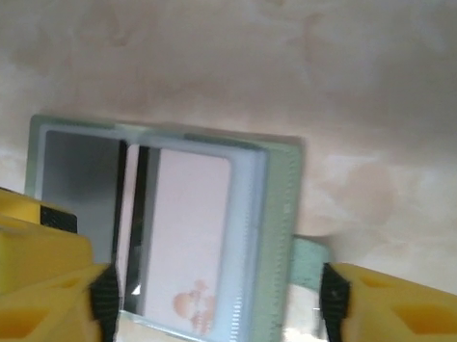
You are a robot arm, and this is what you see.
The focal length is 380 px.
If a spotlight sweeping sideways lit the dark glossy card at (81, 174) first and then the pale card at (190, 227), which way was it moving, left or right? right
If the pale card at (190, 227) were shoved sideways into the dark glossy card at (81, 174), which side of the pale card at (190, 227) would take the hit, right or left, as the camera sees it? left
